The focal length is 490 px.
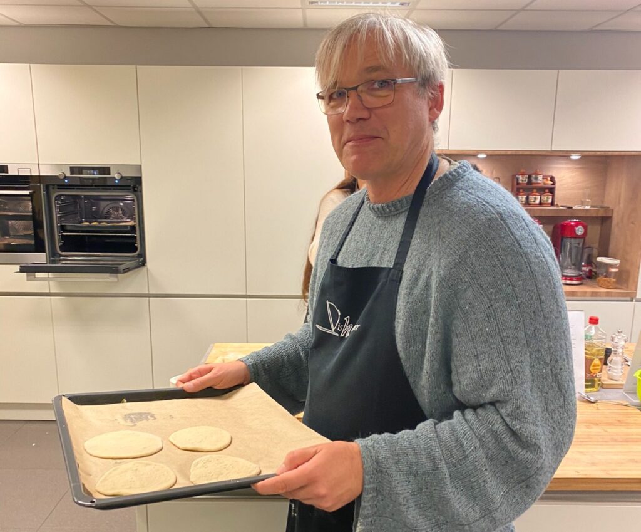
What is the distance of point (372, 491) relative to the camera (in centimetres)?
65

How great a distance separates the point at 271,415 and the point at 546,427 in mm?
502

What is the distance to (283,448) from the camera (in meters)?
0.86

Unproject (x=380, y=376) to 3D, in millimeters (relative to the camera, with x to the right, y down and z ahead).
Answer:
(96, 176, 783)

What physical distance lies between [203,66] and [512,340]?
2946 mm

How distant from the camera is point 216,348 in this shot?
1875mm

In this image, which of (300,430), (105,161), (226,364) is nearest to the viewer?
(300,430)

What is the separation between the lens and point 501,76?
2814mm

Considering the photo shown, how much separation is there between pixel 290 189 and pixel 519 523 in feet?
6.75

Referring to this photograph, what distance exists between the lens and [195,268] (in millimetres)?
2930

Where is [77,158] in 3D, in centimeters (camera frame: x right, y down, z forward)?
(-139, -61, 283)

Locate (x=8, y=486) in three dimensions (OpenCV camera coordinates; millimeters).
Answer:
(-1512, 1068, 2395)

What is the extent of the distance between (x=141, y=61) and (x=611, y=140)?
2.96 m

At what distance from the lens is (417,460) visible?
0.65 metres

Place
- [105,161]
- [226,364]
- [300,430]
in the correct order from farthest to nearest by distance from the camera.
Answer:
1. [105,161]
2. [226,364]
3. [300,430]

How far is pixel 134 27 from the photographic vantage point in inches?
126

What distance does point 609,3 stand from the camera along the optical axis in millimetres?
2703

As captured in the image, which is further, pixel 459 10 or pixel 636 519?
pixel 459 10

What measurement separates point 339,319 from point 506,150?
2411 millimetres

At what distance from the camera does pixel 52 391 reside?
3.07 metres

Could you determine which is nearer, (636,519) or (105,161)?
(636,519)

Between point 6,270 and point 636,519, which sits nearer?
point 636,519

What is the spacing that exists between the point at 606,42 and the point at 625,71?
64cm
